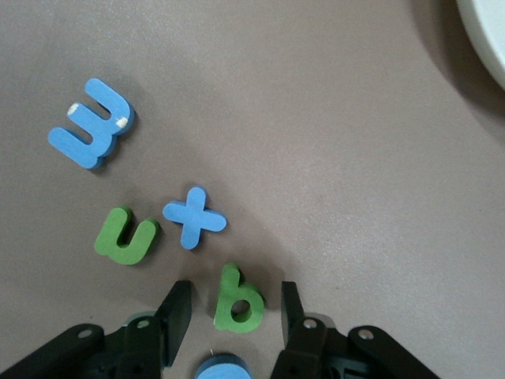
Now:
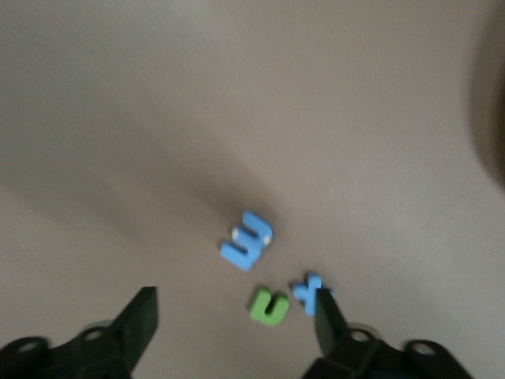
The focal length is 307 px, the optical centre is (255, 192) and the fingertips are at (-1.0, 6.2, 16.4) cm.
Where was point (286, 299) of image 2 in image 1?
[152, 222]
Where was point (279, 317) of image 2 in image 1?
[140, 250]
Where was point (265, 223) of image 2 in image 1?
[120, 95]
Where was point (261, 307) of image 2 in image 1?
[112, 234]
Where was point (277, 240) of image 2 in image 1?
[142, 129]
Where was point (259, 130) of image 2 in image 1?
out of view
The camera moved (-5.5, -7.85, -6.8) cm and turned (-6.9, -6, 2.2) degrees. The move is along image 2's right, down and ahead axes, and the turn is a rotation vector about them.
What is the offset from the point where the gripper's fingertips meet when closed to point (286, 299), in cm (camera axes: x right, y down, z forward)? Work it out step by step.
Match in image 1: (152, 222)
Lens distortion: small
Corrected for the turn = (152, 222) rotated by (6.9, 6, -2.2) degrees = (188, 188)
Parallax in y = 188 - 299 = -111 px
Pixels from centre = 188 - 192 = -4 px
Depth = (focal length · move down - pixels from centre · move ahead) / parallax = (307 · (-7.85) - (-4) · (-6.8)) / (-111) = (-2409.95 - 27.2) / (-111) = -2437.15 / (-111) = 22.0 cm
Right of the camera = (x - centre x) · depth / focal length = (286 - 255) · 22.0 / 307 = 2.2 cm
Down from the camera = (y - centre y) · depth / focal length = (299 - 192) · 22.0 / 307 = 7.7 cm
From the fingertips = (right, down, depth) - fingertips = (2.2, 7.7, 22.0) - (-1.0, 6.2, 16.4) = (3.2, 1.5, 5.6) cm
Would the fingertips close on that exact spot? no
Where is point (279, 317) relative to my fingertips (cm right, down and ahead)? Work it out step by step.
Match in image 1: (140, 250)
Lens distortion: small
Corrected for the turn = (140, 250) rotated by (6.9, 6, -2.2) degrees = (178, 215)
Parallax in y = 215 - 317 = -102 px
Pixels from centre = 215 - 192 = 23 px
Depth = (focal length · move down - pixels from centre · move ahead) / parallax = (307 · (-7.85) - 23 · (-6.8)) / (-102) = (-2409.95 - (-156.4)) / (-102) = -2253.55 / (-102) = 22.1 cm
Right of the camera = (x - centre x) · depth / focal length = (279 - 255) · 22.1 / 307 = 1.7 cm
Down from the camera = (y - centre y) · depth / focal length = (317 - 192) · 22.1 / 307 = 9.0 cm
From the fingertips = (right, down, depth) - fingertips = (1.7, 9.0, 22.1) - (-1.0, 6.2, 16.4) = (2.7, 2.8, 5.7) cm
Would the fingertips close on that exact spot? no
